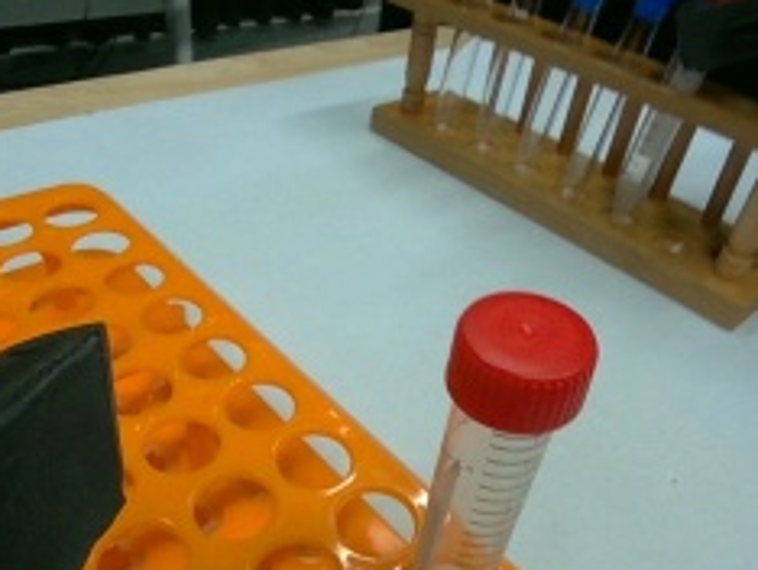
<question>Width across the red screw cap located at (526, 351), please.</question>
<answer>1.9 cm</answer>
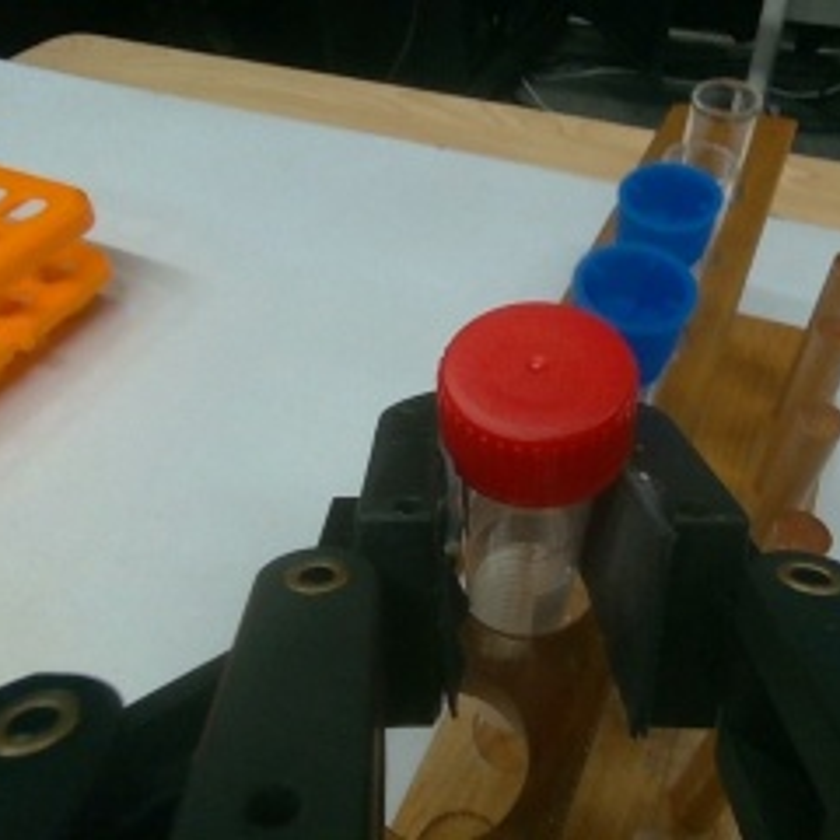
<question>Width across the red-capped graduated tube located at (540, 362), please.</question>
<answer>1.7 cm</answer>
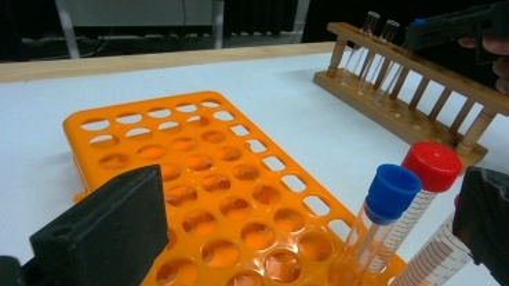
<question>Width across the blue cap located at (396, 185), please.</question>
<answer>1.4 cm</answer>
